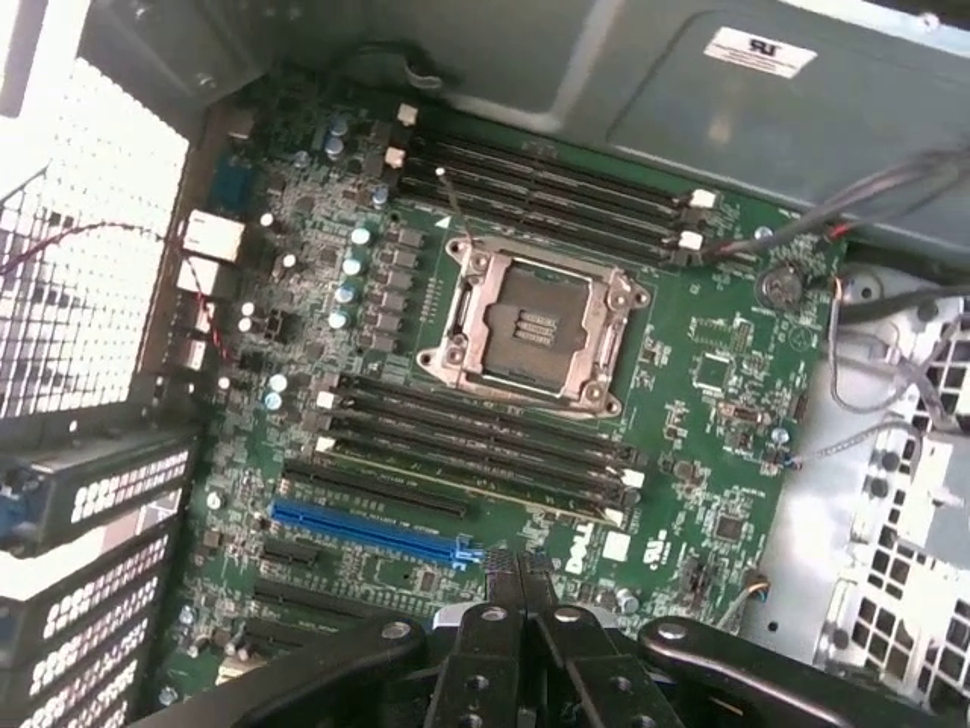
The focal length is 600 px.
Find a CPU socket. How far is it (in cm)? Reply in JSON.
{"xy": [537, 317], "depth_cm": 29.5}
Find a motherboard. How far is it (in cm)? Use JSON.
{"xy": [493, 355], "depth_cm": 29.4}
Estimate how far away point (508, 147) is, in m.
0.291
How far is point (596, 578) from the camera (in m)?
0.302
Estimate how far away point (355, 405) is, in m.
0.290
